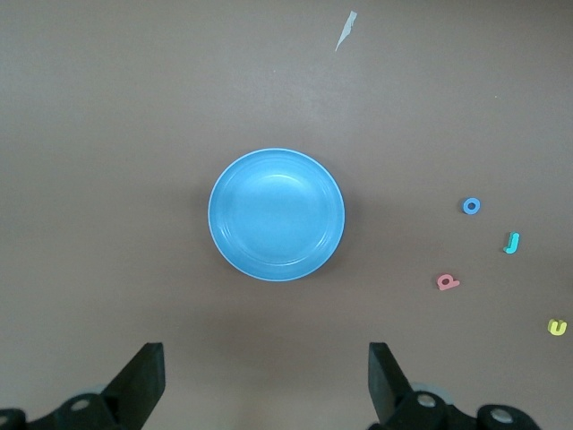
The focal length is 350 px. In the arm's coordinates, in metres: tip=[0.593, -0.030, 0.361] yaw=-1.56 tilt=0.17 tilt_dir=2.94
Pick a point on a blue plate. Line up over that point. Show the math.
Blue plate: at (275, 203)
Where the gripper would land: (290, 198)
Gap right in the image ≈ -0.024 m
Gap up in the image ≈ -0.008 m
Image right, in the arm's axes = (cos(yaw), sin(yaw)) = (cos(-1.56), sin(-1.56)) = (0.011, -1.000)
Image up, in the arm's axes = (-sin(yaw), cos(yaw)) = (1.000, 0.011)
Move = gap right × image right + gap up × image up = -0.024 × (0.011, -1.000) + (-0.008) × (1.000, 0.011) = (-0.008, 0.024) m
Target = tip + move = (0.593, -0.030) + (-0.008, 0.024) = (0.585, -0.006) m
Distance to move = √((-0.008)² + 0.024²) = 0.025 m
Lined up to begin with (within 0.02 m)? 0.025 ≥ 0.02, so no
